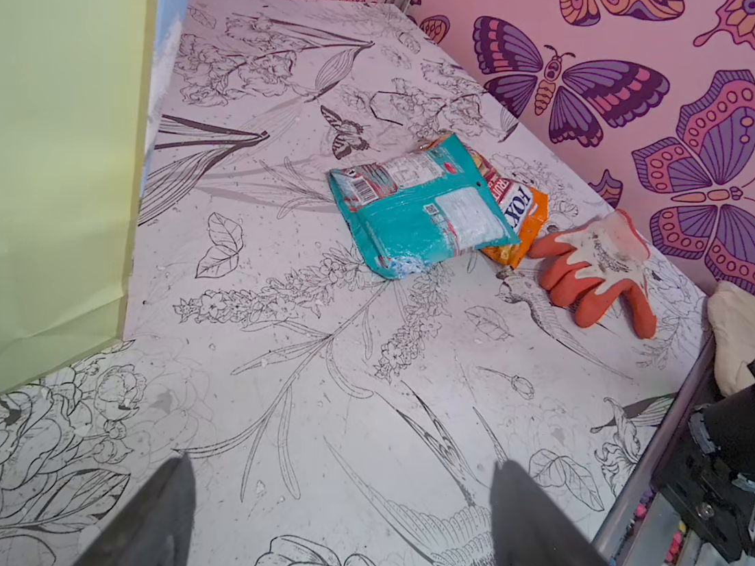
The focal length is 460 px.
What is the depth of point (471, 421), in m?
0.36
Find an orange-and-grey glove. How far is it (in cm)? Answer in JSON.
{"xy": [597, 268], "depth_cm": 51.7}
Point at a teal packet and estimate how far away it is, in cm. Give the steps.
Pixel: (418, 205)
Opposite edges: (406, 154), (439, 262)
Size in pixels = √((439 - 406)² + (262 - 154)²) = 113 px
True size ≈ 11.8 cm
Distance from the camera = focal length × true size / size in pixels = 460 × 11.8 / 113 = 48.0 cm
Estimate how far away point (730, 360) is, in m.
0.50
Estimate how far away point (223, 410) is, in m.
0.29
